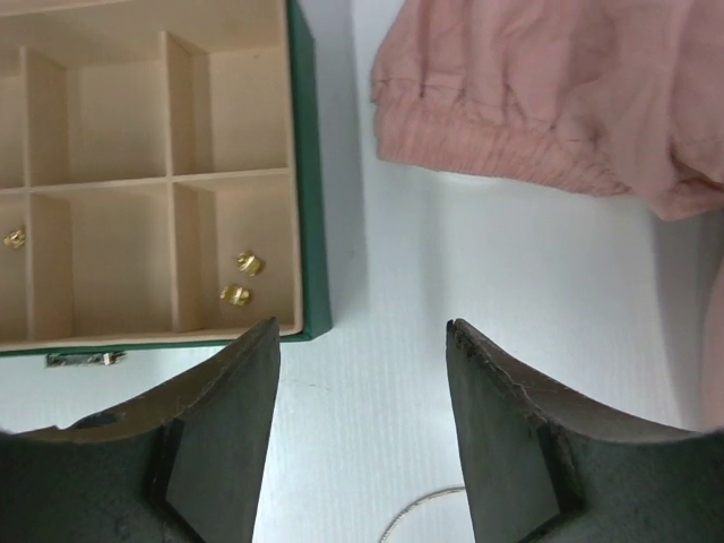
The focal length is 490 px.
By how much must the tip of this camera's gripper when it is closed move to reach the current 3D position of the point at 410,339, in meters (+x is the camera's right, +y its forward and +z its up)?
(0.027, 0.124, -0.021)

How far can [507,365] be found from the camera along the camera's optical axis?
0.338 feet

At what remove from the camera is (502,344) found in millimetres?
268

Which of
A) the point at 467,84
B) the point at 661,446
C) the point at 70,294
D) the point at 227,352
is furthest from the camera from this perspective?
the point at 70,294

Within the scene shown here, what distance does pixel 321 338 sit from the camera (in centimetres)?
27.8

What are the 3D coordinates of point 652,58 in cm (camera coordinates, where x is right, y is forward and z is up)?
(10.0, 16.6, 7.4)

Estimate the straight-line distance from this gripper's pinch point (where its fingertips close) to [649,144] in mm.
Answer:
134

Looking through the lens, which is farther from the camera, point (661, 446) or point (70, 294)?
point (70, 294)

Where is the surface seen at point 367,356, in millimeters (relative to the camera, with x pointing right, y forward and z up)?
(3, 275, -48)

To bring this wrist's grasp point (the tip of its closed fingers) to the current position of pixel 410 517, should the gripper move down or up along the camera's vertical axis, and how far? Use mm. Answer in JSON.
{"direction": "down", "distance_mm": 120}

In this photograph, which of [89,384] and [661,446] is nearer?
[661,446]

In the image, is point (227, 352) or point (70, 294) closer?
point (227, 352)

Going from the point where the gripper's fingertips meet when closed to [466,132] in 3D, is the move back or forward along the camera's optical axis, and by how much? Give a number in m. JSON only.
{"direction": "forward", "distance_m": 0.094}

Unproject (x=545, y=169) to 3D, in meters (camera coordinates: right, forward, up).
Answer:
(0.095, 0.251, 0.053)

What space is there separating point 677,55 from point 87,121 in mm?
302

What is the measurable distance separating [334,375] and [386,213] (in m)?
0.096

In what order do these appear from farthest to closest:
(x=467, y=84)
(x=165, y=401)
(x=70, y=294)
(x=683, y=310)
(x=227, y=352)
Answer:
(x=70, y=294) → (x=683, y=310) → (x=467, y=84) → (x=227, y=352) → (x=165, y=401)

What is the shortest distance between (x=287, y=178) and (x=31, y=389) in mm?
204

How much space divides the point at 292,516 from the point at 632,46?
27.8 cm

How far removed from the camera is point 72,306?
0.288 meters

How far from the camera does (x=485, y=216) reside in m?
0.271

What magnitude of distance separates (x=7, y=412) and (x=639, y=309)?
37.3cm

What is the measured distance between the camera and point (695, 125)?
17.5 centimetres

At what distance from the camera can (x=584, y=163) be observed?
241mm

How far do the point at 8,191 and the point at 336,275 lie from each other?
7.22 inches

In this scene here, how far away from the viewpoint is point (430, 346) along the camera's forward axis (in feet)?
0.893

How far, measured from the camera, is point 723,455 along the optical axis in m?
0.038
